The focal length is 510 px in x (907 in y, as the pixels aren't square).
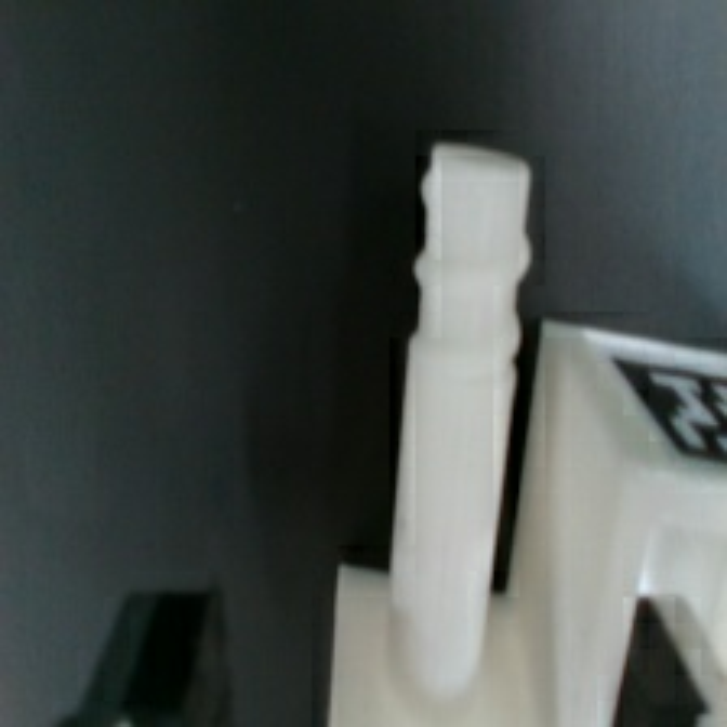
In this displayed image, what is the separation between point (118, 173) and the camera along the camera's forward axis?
0.084 metres

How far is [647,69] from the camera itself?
8.1 centimetres

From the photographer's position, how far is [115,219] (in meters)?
0.085

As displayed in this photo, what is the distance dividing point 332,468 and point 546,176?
0.046 m

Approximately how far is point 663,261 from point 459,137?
0.122 ft

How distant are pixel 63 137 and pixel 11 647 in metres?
0.059

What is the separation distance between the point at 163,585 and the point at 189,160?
4.6 cm

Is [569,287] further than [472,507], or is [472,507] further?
[569,287]

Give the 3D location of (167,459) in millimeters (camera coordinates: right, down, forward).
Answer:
(-37, 10, 93)

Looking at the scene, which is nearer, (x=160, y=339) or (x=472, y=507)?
(x=472, y=507)

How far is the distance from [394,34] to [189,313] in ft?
0.140

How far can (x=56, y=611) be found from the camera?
0.099 metres

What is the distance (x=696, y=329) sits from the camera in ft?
0.291

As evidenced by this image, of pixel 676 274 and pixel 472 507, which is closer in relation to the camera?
pixel 472 507

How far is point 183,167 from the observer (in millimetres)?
84

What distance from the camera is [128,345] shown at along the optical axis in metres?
0.089

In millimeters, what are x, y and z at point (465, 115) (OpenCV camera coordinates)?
(15, -22, 82)

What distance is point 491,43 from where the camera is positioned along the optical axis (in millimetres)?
80

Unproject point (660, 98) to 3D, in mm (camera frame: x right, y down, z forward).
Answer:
(47, -23, 82)

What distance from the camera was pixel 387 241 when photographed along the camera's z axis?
8.5 cm
